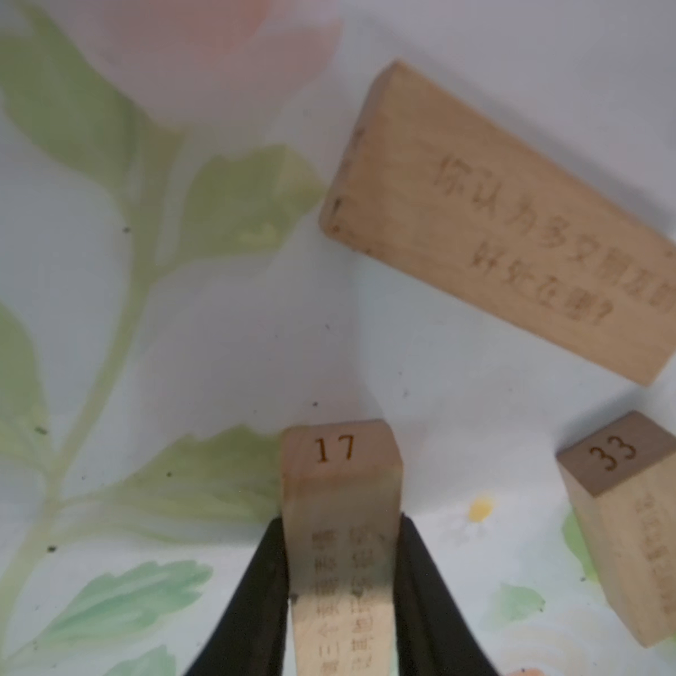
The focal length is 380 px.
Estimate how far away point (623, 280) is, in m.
0.070
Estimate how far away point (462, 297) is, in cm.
6.7
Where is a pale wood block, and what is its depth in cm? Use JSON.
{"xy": [339, 461], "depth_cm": 7.7}
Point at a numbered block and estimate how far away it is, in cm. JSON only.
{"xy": [625, 470], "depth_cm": 9.2}
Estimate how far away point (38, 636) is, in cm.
9.8
